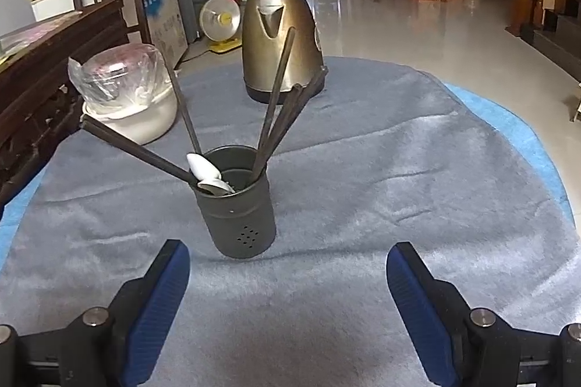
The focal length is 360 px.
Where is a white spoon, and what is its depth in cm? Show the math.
Pixel: (205, 171)
Edges: (187, 153), (213, 179)
Size in the image = √((213 - 187)² + (179 - 153)²) = 37 px
Actual size ≈ 3.5 cm
Depth = focal length · actual size / size in the image = 360 · 3.5 / 37 = 34.1 cm
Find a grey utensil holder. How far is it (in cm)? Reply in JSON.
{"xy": [240, 222], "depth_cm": 35.7}
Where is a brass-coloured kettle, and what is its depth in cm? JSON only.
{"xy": [276, 6], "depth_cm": 58.0}
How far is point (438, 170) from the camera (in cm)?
46.8
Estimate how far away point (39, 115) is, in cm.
61.4
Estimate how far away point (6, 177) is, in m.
0.517
